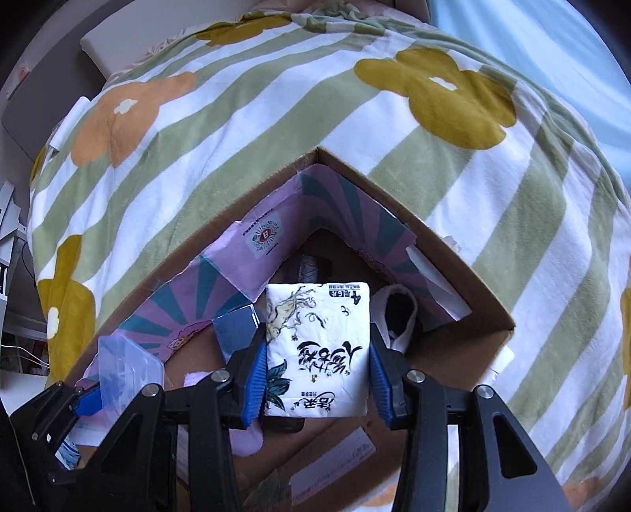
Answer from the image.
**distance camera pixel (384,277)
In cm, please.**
Its depth is about 19.5 cm.

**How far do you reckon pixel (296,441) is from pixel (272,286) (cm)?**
Best guess: 15.8 cm.

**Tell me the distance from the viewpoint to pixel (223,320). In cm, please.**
The depth is 17.6 cm.

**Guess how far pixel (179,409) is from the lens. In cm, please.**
Maybe 6.1 cm.

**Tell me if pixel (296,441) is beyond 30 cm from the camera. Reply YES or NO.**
NO

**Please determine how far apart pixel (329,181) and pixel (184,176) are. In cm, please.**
About 20.5 cm.

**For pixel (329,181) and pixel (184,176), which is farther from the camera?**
Pixel (184,176) sits farther back.

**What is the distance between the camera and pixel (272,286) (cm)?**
It's roughly 10.3 cm from the lens.

